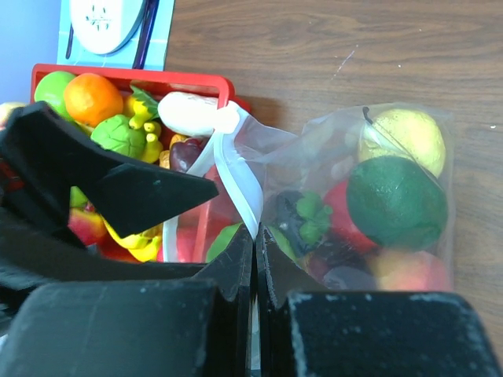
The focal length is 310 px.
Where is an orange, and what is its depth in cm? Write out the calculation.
Position in the image: (93, 100)
Edges: (67, 111), (114, 86)
Size in pixels = √((114 − 67)² + (111 − 86)²) = 53 px
Physical size ≈ 7.3 cm
Depth = focal length × physical size / size in pixels = 310 × 7.3 / 53 = 42.7 cm
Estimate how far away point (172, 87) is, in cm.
39.5
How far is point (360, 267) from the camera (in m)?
0.272
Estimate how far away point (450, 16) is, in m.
0.294
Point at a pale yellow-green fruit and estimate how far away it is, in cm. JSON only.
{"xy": [397, 129], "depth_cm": 25.9}
